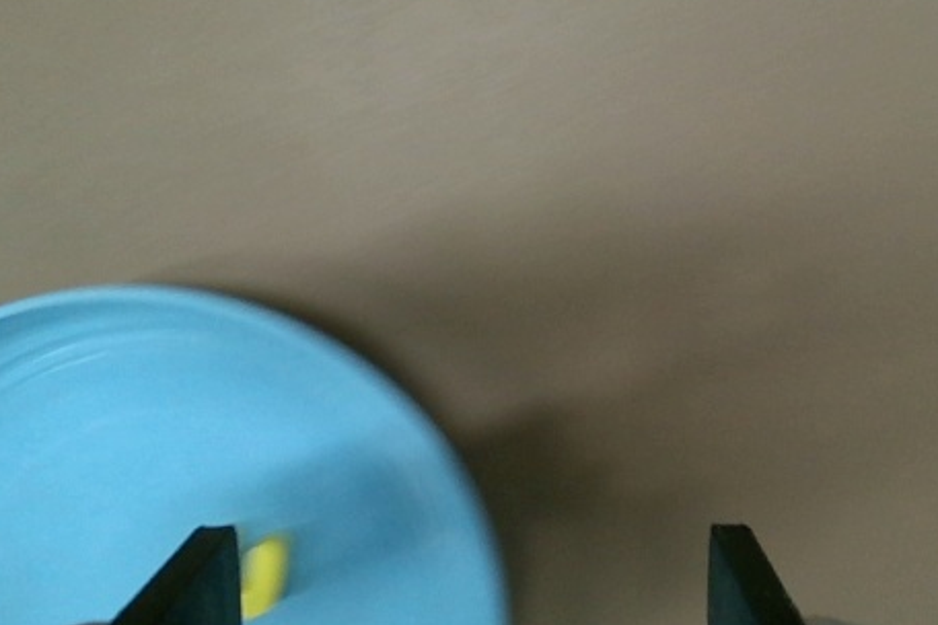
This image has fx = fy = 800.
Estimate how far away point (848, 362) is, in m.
0.243
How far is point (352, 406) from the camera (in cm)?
22.4
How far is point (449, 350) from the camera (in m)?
0.236
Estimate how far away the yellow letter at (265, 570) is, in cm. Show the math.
True size ≈ 2.1 cm
Endpoints: (265, 537), (265, 611)
Size in pixels = 611 - 537 = 74 px
Depth = focal length · true size / size in pixels = 800 · 2.1 / 74 = 22.7 cm
